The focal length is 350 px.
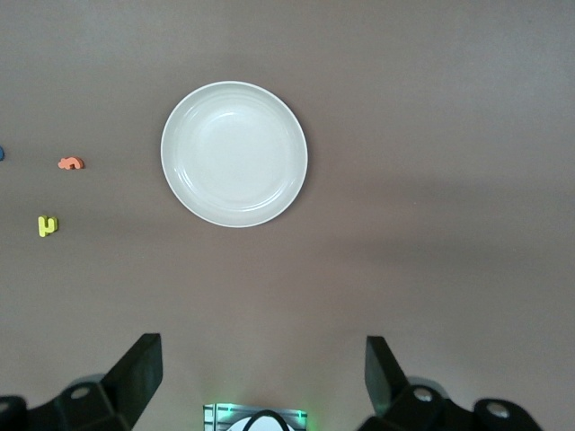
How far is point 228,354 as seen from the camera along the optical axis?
0.611 m

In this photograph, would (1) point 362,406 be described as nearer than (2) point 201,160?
No

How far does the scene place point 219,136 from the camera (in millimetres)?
480

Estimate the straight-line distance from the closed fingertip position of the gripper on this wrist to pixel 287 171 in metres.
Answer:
0.349

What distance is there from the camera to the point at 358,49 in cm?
44.6

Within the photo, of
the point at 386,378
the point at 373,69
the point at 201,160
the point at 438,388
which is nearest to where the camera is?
the point at 386,378

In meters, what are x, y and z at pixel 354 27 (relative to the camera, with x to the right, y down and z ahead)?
(0.082, -0.240, 0.437)

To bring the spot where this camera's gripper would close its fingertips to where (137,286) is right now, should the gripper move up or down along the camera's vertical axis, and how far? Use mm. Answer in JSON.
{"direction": "down", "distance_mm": 55}

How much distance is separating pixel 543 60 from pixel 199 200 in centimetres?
49.6

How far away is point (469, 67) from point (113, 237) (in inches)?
22.25

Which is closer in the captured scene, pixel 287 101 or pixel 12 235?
pixel 287 101

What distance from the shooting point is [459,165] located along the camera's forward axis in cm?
49.4

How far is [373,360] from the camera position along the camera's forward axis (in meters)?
0.134

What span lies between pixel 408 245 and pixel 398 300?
98 millimetres

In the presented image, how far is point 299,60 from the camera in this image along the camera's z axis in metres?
0.451

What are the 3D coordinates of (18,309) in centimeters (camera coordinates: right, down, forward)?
(-46.1, 15.7, 58.5)

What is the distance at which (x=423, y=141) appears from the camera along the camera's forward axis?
19.03 inches

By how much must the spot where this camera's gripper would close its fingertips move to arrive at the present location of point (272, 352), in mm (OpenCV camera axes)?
(-19, 178, 444)

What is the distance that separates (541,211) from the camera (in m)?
0.514

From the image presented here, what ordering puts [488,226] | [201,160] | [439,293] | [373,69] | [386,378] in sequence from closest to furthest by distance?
[386,378] < [373,69] < [201,160] < [488,226] < [439,293]

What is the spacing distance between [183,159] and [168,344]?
333 mm

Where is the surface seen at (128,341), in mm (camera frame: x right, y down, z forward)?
(-284, 219, 606)

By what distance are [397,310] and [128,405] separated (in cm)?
52.1

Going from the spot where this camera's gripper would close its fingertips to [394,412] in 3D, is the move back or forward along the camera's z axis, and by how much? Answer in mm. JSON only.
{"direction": "back", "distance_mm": 68}

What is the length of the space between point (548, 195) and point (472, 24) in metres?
0.269

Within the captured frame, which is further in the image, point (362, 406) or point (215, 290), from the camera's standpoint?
point (362, 406)

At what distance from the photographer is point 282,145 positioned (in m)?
0.481
